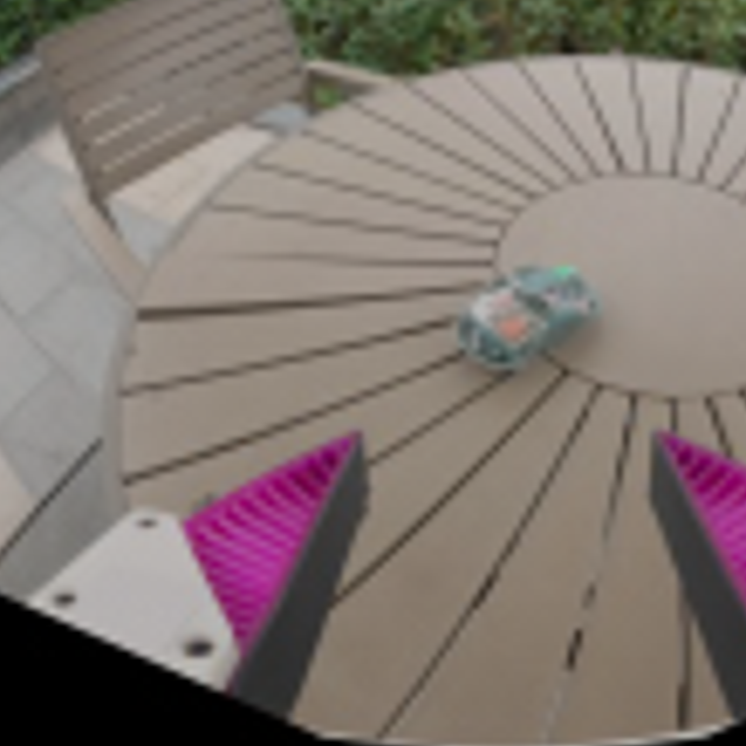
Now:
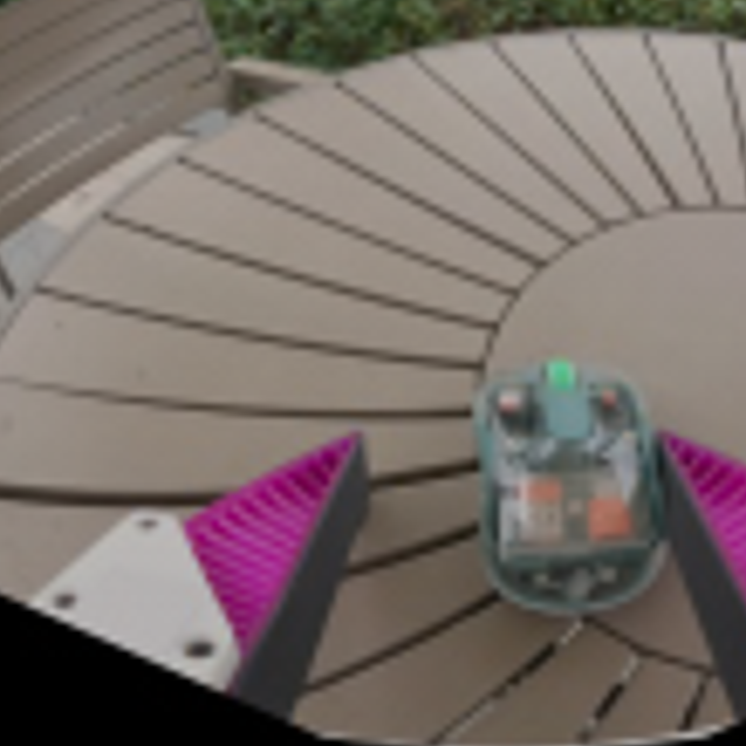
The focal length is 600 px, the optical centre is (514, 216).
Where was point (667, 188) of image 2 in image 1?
[617, 160]
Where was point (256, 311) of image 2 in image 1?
[366, 216]
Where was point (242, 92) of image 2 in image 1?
[316, 88]
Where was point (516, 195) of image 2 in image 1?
[524, 161]
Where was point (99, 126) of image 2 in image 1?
[198, 107]
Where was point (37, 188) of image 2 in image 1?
[143, 153]
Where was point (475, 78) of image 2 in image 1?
[504, 88]
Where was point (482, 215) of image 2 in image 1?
[502, 171]
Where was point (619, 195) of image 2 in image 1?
[587, 164]
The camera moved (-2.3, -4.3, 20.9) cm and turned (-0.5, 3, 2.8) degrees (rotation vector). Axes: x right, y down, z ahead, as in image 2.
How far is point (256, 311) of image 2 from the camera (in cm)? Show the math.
Match in image 1: (366, 216)
Lens distortion: too large to triangulate
Depth by eye ≈ 26.4 cm
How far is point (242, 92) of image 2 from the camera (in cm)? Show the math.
Match in image 1: (316, 88)
Lens distortion: too large to triangulate
Depth by eye ≈ 86.0 cm
